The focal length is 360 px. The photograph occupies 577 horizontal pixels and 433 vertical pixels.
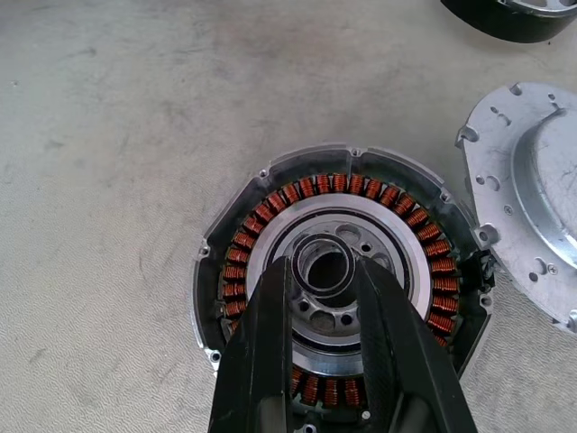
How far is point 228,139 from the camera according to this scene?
0.163 m

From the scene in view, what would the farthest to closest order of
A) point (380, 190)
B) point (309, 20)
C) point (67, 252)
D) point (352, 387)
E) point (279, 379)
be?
point (309, 20)
point (67, 252)
point (380, 190)
point (352, 387)
point (279, 379)

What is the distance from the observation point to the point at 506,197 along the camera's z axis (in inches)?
4.32

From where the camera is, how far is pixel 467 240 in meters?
0.113

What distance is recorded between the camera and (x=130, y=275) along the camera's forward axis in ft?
0.473

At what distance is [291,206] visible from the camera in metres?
0.121

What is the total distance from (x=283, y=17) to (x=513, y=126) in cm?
12.7

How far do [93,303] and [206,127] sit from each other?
3.54 inches

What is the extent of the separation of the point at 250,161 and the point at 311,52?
6.6 centimetres

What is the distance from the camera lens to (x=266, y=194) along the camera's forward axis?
130mm

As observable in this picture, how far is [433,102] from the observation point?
0.158 meters

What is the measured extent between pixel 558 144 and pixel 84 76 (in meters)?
0.214

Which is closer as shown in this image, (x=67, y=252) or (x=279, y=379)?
(x=279, y=379)

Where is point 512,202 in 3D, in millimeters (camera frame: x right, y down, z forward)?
(71, -4, 109)

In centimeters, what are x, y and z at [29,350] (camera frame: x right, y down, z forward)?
(-9.9, 5.2, 13.7)

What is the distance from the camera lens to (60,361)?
13.4 centimetres

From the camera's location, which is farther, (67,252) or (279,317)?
(67,252)

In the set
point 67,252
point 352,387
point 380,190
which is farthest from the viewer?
point 67,252

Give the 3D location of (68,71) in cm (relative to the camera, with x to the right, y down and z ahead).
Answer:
(-11.6, -7.8, 19.1)

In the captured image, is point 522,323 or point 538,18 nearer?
point 522,323

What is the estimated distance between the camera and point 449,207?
11.6 centimetres

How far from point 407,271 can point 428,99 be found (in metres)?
0.088

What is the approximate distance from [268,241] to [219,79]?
0.326 ft
